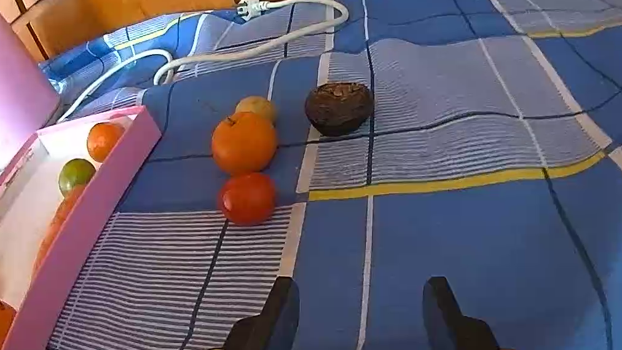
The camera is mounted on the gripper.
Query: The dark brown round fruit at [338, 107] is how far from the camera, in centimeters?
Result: 22.5 centimeters
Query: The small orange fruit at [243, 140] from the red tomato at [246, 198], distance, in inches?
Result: 1.7 inches
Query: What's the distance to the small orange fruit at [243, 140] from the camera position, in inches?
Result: 8.3 inches
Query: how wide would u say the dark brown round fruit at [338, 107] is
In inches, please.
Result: 1.7 inches
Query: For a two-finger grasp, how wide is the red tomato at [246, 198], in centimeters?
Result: 3.0 centimeters
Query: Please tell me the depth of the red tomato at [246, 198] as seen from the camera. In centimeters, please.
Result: 18.5 centimeters
